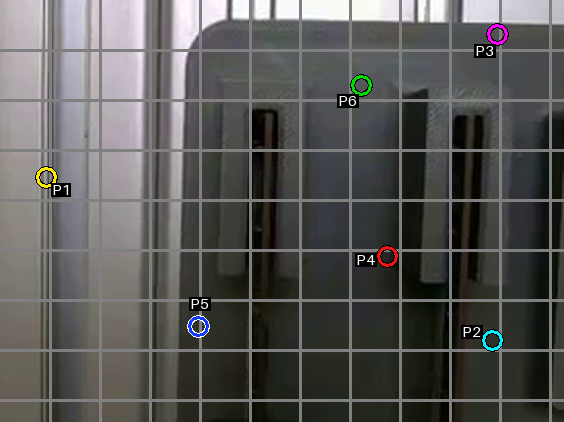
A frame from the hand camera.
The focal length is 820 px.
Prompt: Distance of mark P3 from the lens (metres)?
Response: Mark P3 is at a depth of 0.166 m.

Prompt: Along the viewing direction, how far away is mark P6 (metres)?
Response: The distance from the camera to mark P6 is 0.164 m.

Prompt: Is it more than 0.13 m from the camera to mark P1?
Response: yes

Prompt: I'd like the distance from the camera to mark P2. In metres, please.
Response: The depth of mark P2 is 0.169 m.

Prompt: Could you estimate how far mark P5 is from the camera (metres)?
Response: Along the camera's viewing axis, mark P5 is 0.169 m out.

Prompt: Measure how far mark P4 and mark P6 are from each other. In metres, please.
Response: The segment joining mark P4 and mark P6 has a length of 0.035 m.

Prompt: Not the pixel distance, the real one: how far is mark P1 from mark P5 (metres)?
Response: Measured point to point, mark P1 and mark P5 are 0.046 m apart.

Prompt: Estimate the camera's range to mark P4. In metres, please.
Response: From the lens, mark P4 is about 0.167 m away.

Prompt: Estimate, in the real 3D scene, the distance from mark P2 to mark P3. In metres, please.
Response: The Euclidean distance from mark P2 to mark P3 measures 0.061 m.

